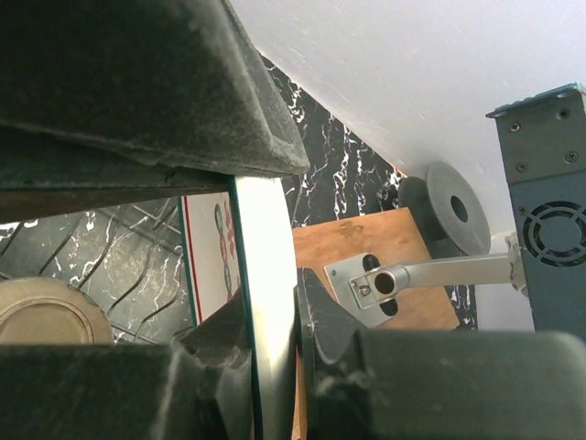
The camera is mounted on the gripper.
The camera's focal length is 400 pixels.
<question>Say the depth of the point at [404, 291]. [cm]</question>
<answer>Around 61.4 cm</answer>
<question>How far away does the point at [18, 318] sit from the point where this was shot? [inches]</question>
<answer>Around 9.2 in</answer>
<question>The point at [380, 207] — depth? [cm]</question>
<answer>Around 69.6 cm</answer>
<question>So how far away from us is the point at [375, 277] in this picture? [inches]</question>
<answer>Around 19.9 in</answer>
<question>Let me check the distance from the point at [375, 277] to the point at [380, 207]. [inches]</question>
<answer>Around 8.6 in</answer>
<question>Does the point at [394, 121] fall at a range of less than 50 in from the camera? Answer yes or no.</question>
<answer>Yes</answer>
